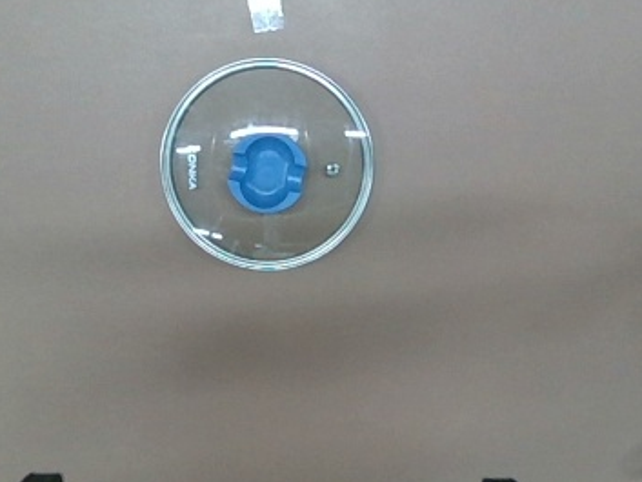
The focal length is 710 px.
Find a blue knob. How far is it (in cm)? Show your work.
Position in the image: (268, 170)
Edges: (261, 211), (273, 134)
Size in the image = sqrt((273 - 261)**2 + (211 - 134)**2) = 78 px
Actual size ~ 5.9 cm
Distance = focal length * actual size / size in the image = 710 * 5.9 / 78 = 53.7 cm
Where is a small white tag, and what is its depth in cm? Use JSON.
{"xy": [264, 2], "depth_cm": 54.9}
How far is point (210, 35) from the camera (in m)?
0.552
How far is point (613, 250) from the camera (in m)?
0.603
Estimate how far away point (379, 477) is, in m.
0.635
